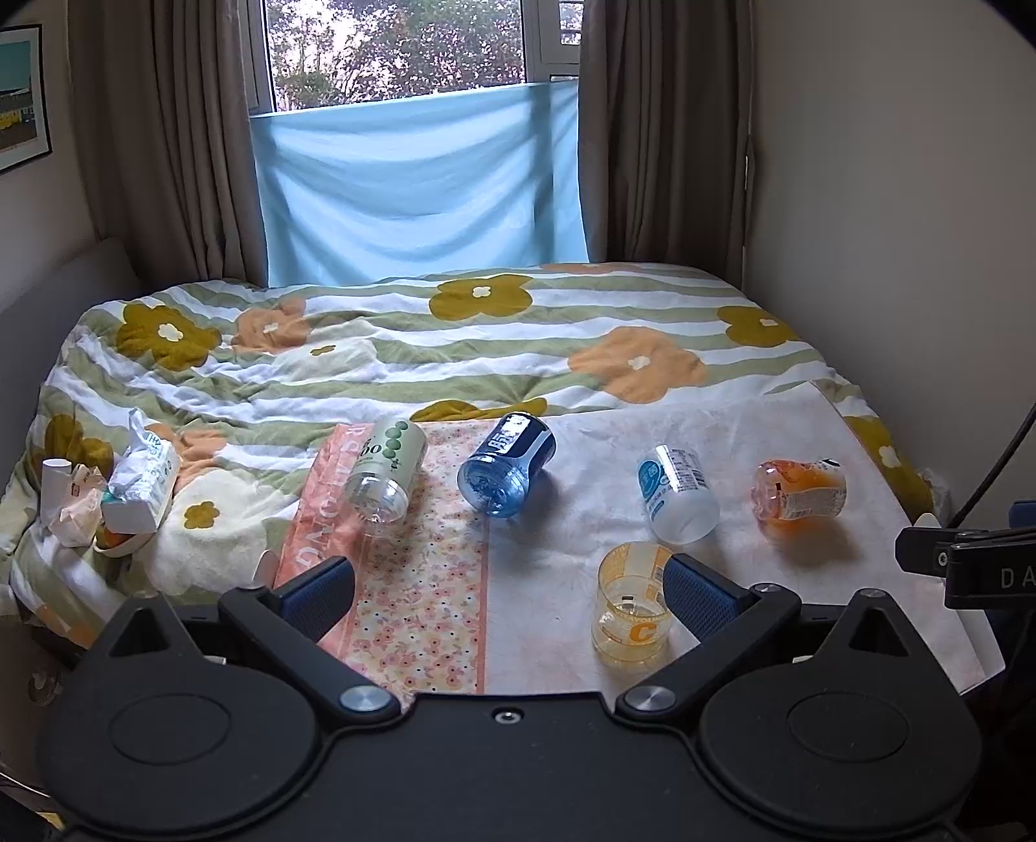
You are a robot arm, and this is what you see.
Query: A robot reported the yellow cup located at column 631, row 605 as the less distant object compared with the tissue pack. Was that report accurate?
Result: yes
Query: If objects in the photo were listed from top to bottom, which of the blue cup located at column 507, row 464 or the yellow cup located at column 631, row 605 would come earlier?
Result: the blue cup
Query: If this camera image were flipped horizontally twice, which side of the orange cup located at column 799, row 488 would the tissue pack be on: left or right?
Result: left
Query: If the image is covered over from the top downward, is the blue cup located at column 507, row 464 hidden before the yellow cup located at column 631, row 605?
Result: yes
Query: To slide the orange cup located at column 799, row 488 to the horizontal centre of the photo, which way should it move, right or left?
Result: left
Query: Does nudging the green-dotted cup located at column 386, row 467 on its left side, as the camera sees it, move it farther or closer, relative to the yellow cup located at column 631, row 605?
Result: closer
